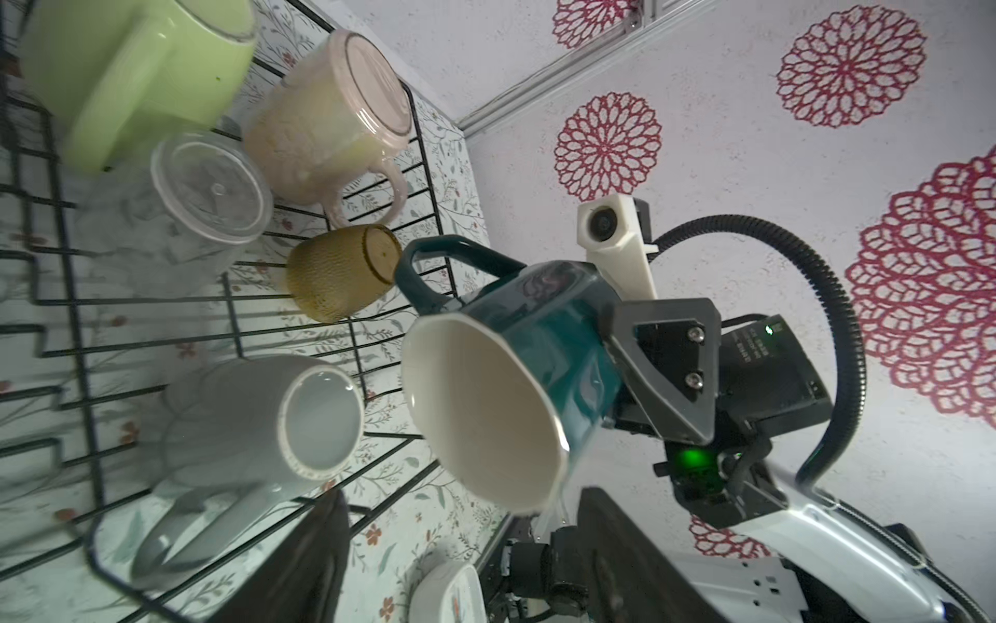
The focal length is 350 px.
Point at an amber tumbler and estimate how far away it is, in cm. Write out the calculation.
Location: (340, 267)
Edges: (292, 295), (398, 242)
Apparent span = sqrt((398 - 292)**2 + (295 - 242)**2) = 119 px
Actual span ~ 10.0 cm
Distance from the camera = focal length * actual span / apparent span = 350 * 10.0 / 119 = 29.4 cm
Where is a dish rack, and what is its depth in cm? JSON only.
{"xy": [74, 303], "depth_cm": 19.2}
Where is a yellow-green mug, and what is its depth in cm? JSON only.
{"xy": [136, 70], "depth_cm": 16.1}
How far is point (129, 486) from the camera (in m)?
0.196
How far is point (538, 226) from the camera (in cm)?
79.4
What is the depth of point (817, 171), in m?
0.569
